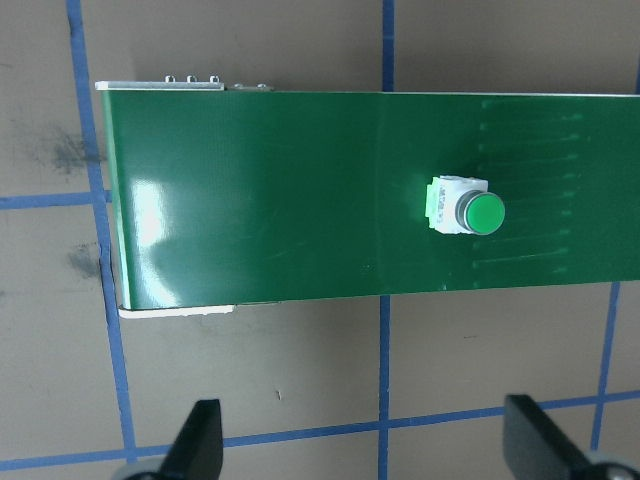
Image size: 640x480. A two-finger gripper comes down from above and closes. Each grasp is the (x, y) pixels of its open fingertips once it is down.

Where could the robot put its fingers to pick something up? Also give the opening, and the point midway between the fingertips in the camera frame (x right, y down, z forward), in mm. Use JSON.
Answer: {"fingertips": [[437, 259], [487, 147]], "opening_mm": 85, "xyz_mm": [97, -23, 327]}

